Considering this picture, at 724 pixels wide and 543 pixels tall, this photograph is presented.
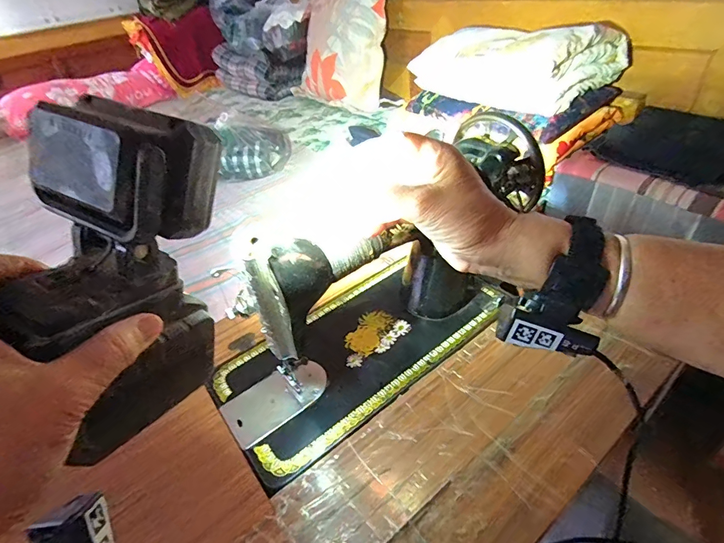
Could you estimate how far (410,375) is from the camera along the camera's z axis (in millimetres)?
457

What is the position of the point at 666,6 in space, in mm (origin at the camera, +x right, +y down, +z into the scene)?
(669, -581, 884)

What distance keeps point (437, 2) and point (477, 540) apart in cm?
139.9

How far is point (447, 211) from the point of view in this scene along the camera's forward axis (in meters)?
0.287

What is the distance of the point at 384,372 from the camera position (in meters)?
0.462

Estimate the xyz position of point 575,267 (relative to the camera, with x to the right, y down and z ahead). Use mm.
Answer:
(149, -3, 282)

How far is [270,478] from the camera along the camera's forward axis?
1.259ft

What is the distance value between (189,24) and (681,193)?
215.3cm

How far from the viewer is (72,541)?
0.217 m

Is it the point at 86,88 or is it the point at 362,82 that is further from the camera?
the point at 86,88

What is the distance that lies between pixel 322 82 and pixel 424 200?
1.554 metres

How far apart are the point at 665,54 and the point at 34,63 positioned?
8.317 feet

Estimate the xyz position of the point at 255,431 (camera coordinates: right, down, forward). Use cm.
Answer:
(-11.2, 16.7, 42.2)

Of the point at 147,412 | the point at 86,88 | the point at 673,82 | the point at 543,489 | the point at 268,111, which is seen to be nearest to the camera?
the point at 147,412

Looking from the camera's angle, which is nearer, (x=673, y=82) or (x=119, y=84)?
(x=673, y=82)

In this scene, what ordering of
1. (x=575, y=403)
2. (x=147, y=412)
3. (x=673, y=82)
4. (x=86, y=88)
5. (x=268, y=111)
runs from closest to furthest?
(x=147, y=412) → (x=575, y=403) → (x=673, y=82) → (x=268, y=111) → (x=86, y=88)

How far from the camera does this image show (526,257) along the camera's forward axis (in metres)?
0.286

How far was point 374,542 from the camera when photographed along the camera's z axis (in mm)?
329

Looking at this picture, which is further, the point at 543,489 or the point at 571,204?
the point at 571,204

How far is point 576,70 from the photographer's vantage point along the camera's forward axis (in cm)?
89.0

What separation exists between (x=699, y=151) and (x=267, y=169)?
103.7cm

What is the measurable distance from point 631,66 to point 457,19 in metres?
0.518

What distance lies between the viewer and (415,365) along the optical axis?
46.5 cm
